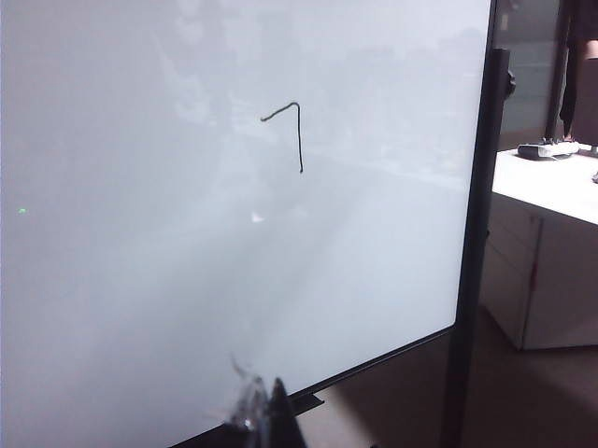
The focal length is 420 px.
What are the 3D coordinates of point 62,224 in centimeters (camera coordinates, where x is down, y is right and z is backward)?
(-0.1, -23.6, -41.1)

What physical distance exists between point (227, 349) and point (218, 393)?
6.4 cm

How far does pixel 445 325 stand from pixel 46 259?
0.637 m

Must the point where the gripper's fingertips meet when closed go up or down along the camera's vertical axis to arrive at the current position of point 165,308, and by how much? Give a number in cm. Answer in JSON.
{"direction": "down", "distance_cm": 5.8}

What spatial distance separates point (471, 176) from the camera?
0.688m

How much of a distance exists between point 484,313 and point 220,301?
1.737 metres

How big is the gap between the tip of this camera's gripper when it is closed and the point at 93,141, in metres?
0.381

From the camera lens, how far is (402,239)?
2.140 feet

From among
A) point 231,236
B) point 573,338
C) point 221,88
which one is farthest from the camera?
point 573,338

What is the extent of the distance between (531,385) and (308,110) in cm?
148.2

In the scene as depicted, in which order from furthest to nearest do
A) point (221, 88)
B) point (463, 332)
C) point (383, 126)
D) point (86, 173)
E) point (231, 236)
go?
point (463, 332) > point (383, 126) > point (231, 236) > point (221, 88) > point (86, 173)

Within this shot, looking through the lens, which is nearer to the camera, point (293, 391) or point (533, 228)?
point (293, 391)

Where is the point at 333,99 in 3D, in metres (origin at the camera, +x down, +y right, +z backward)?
(-0.154, 0.032, -0.518)

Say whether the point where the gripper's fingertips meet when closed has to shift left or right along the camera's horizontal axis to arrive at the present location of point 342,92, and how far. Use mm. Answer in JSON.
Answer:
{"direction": "right", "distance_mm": 53}

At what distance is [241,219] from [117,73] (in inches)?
7.83

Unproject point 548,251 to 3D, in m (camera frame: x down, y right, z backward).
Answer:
(0.095, 0.867, -1.535)

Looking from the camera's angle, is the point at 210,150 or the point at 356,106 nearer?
the point at 210,150

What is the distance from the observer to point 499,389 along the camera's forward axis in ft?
4.975

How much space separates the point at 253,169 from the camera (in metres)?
0.493

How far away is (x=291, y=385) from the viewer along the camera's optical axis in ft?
2.047

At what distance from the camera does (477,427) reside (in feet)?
4.489

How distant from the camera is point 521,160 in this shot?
1.606 meters

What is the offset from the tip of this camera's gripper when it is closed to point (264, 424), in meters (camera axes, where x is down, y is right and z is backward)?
(0.008, 0.000, -0.002)

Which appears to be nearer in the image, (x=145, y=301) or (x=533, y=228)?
(x=145, y=301)

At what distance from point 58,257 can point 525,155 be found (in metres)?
1.650

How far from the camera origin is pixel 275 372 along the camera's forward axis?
600 millimetres

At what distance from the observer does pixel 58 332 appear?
44.0 cm
